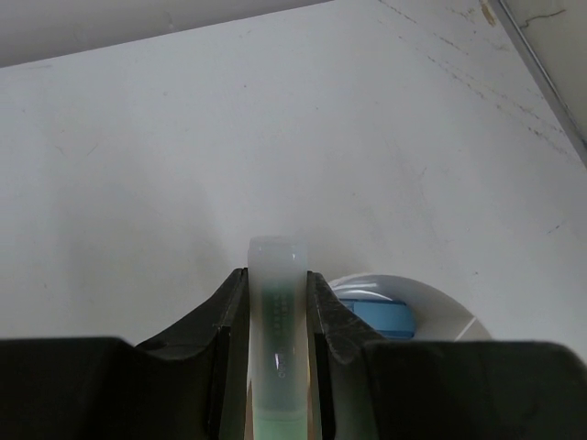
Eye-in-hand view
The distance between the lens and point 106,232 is 0.29 metres.
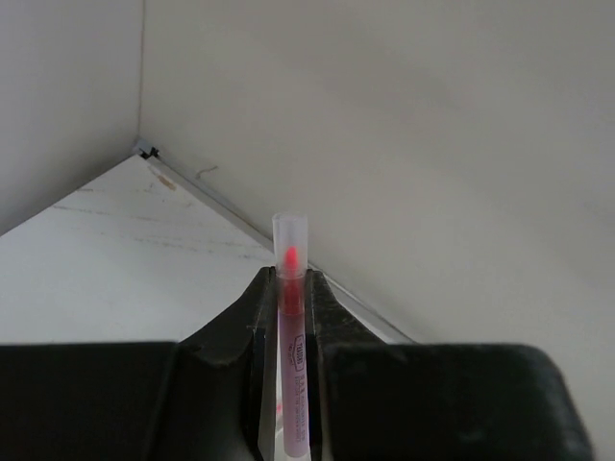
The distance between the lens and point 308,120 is 0.40 metres.
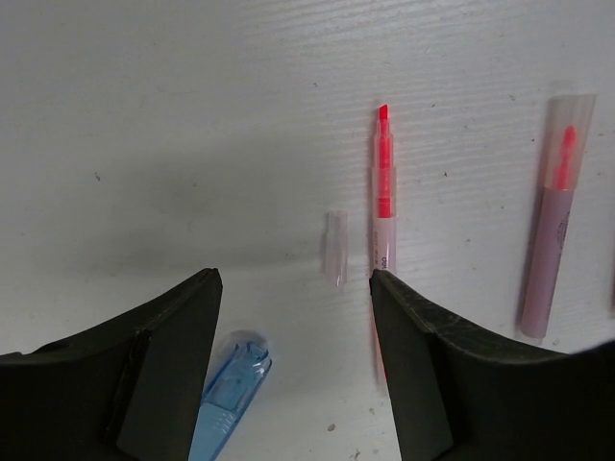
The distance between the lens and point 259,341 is 0.19 metres.
